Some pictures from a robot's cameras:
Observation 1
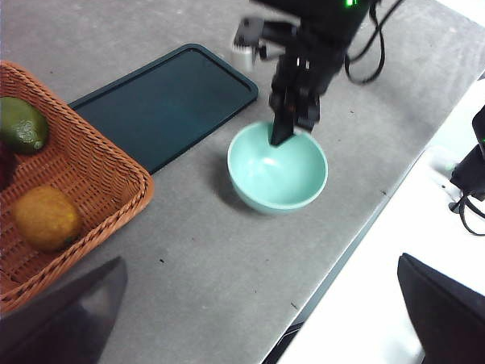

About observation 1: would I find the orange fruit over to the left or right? left
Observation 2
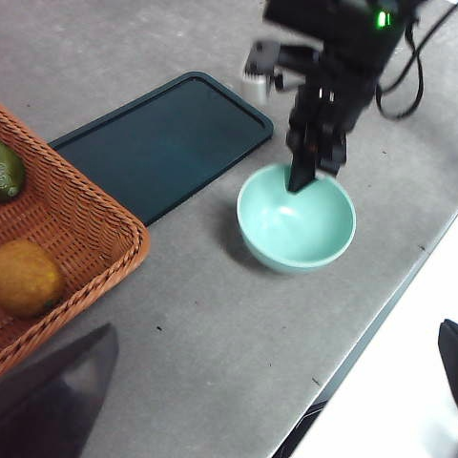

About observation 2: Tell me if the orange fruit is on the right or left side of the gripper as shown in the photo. left
